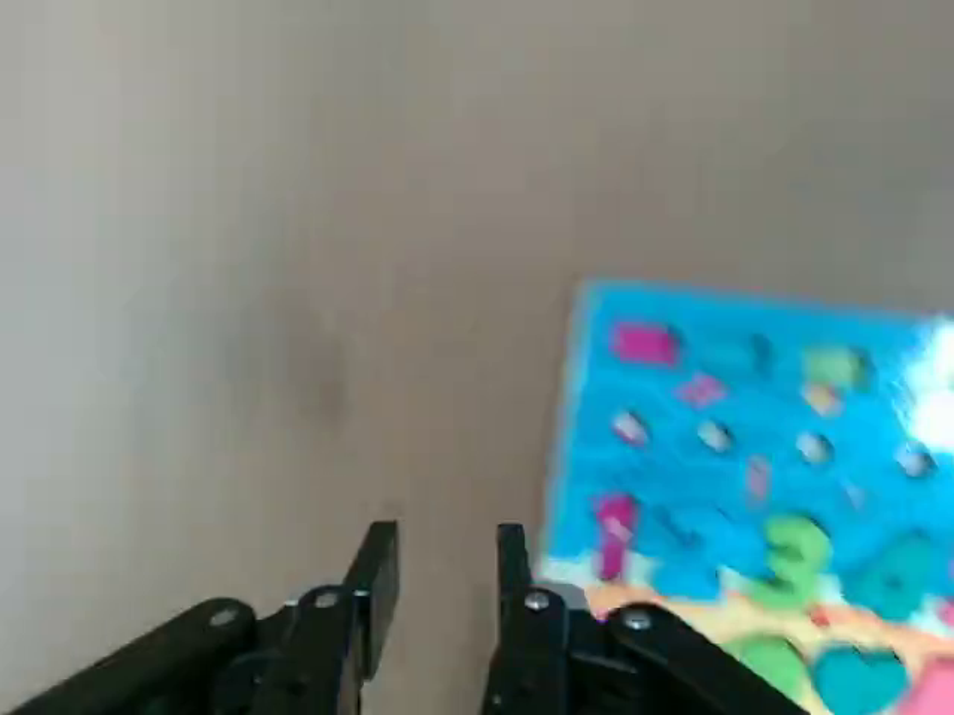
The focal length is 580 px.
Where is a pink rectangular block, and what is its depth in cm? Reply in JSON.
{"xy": [650, 343], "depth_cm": 22.1}
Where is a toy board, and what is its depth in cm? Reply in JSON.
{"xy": [753, 483], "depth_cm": 23.1}
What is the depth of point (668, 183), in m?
0.21
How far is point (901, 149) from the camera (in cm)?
20.3
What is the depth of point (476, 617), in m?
0.25
